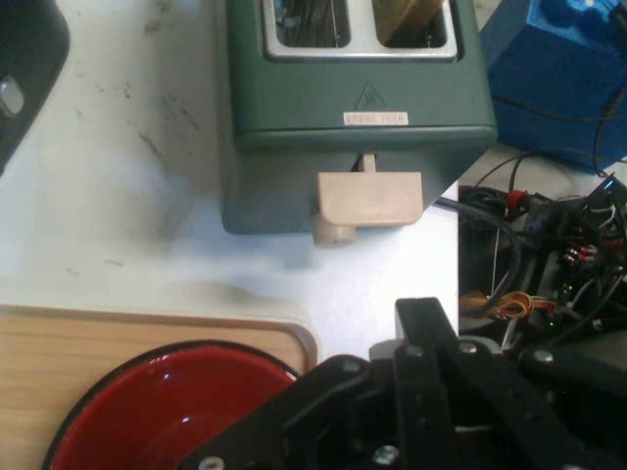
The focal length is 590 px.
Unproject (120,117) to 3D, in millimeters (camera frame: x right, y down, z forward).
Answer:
(-136, -83, 420)

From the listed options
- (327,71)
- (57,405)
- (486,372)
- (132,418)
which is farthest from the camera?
(57,405)

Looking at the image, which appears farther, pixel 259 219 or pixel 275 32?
pixel 259 219

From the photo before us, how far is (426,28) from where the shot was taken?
30.7 centimetres

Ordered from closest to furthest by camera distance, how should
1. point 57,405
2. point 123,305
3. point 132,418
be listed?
point 132,418 → point 57,405 → point 123,305

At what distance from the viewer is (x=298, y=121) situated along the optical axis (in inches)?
10.40

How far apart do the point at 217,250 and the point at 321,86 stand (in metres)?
0.170

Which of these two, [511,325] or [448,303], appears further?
[511,325]

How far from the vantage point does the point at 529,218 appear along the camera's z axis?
74.4 centimetres

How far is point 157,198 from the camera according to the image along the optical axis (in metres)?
0.407

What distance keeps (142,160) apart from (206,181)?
0.046 metres

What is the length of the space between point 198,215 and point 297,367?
0.123 meters

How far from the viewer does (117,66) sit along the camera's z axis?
0.430 metres

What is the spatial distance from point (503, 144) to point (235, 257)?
81.2cm

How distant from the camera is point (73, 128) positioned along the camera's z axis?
0.412m

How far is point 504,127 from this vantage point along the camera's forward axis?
1.045 meters

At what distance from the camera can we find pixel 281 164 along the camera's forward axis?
282 mm

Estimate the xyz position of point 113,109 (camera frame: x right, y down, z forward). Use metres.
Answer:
(-0.142, -0.088, 0.421)

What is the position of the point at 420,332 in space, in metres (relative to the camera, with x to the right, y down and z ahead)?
(0.027, 0.025, 0.151)

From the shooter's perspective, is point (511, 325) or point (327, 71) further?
point (511, 325)

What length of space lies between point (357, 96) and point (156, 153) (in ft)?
0.640

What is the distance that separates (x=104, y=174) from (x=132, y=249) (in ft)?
0.185

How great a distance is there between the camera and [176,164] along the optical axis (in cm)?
41.7
